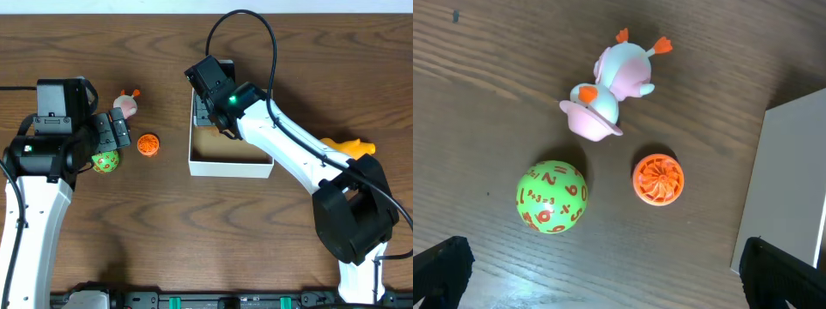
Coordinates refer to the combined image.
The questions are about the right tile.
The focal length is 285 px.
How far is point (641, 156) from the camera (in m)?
0.308
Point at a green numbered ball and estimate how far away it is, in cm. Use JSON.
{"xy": [552, 198], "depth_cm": 23.1}
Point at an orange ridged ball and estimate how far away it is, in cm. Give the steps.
Position in the image: (659, 178)
Edges: (632, 179), (684, 179)
Size in the image = 684 - 632 = 52 px
Real size ≈ 5.2 cm
Distance from the camera = focal length · real size / size in the image = 285 · 5.2 / 52 = 28.5 cm
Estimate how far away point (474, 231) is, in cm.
28.5
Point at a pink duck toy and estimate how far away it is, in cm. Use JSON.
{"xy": [608, 91], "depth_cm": 26.6}
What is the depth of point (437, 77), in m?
0.298
